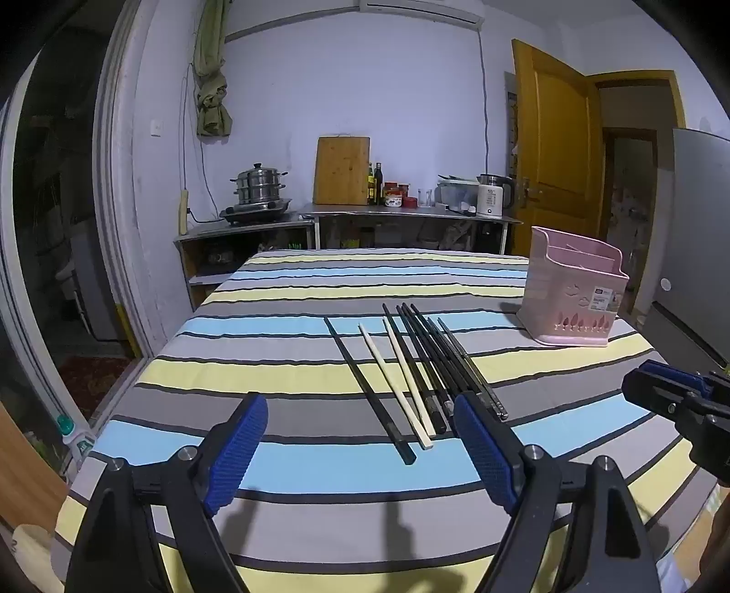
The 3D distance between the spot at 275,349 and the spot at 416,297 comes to 23.2cm.
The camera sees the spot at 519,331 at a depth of 34.1cm.
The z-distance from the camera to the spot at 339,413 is 23.0cm.
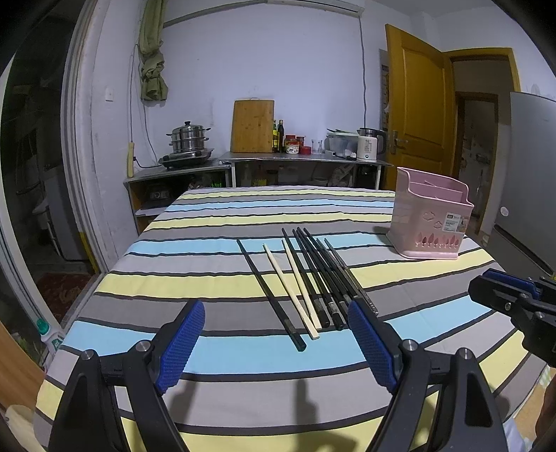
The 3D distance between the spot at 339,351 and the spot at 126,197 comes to 149.9cm.
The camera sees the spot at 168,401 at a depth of 11.9cm.
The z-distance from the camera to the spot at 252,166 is 160.2cm.
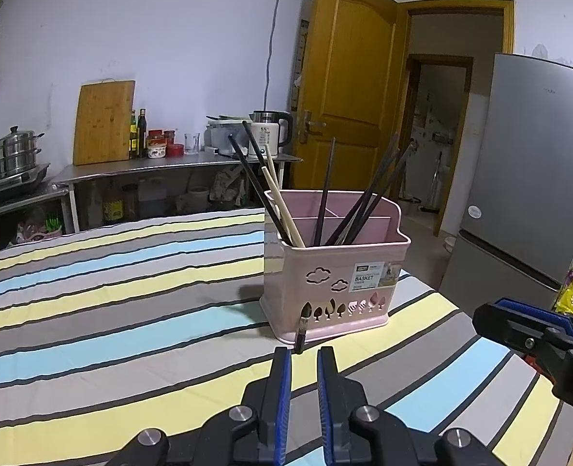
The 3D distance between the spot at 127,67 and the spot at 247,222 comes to 134.9cm.
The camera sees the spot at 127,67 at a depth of 126.4cm.
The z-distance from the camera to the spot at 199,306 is 34.1cm.
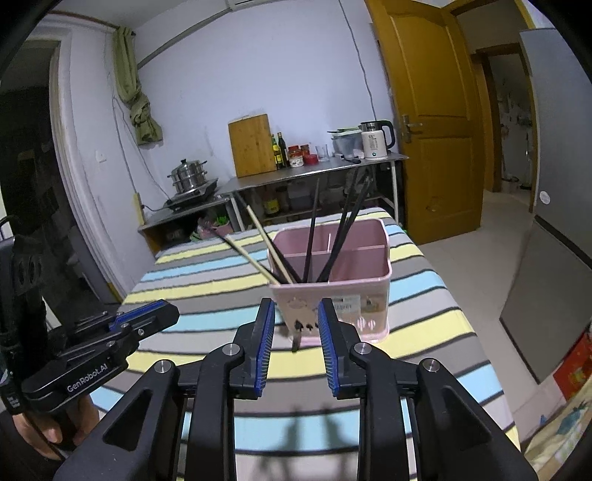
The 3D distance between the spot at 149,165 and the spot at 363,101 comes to 177.5cm.
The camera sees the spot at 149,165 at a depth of 150.1cm.
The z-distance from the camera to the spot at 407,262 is 40.1cm.
